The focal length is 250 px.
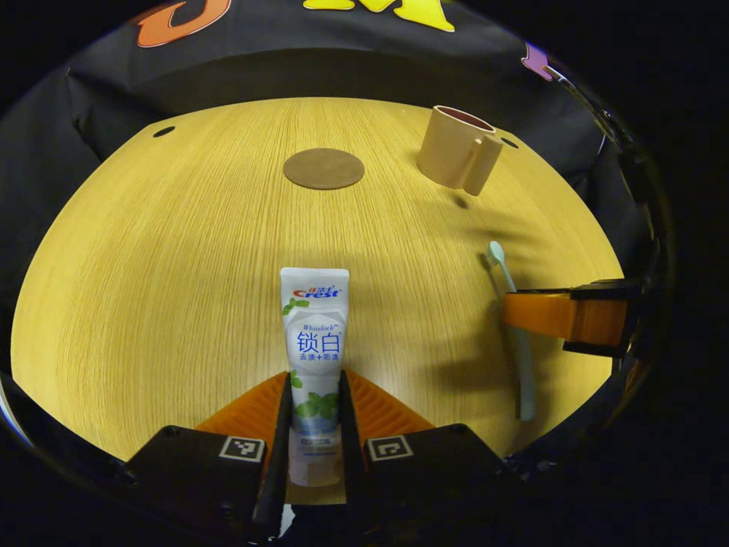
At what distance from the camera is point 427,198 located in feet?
0.820

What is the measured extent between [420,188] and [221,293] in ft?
0.771

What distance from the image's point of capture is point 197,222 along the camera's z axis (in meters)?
0.184

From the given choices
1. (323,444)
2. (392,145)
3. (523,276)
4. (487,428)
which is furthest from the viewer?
(392,145)

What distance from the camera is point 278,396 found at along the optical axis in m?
0.105

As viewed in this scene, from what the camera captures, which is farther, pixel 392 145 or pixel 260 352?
pixel 392 145

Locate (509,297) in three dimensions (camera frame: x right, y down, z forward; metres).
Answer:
(0.122, 0.020, 0.175)

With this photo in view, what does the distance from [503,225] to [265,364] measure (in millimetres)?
293

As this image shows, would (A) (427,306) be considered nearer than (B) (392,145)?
Yes

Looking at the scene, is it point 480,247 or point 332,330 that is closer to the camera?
point 332,330

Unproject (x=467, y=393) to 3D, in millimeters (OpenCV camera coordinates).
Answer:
(83, 100, 153)

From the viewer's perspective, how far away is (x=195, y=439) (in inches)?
2.02

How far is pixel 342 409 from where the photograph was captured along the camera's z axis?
0.364ft

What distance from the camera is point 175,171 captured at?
0.706 feet

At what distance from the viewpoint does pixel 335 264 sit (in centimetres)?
18.7

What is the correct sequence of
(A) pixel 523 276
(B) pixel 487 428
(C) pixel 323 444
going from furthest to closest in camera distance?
(A) pixel 523 276 → (B) pixel 487 428 → (C) pixel 323 444

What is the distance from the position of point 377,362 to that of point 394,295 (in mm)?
58

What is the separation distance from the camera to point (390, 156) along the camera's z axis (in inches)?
11.20

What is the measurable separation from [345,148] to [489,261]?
0.231 metres

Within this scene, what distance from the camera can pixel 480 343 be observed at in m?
0.176

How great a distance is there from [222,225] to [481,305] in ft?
0.794

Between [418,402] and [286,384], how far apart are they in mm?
92

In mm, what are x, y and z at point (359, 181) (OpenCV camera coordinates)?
(-2, -113, 246)
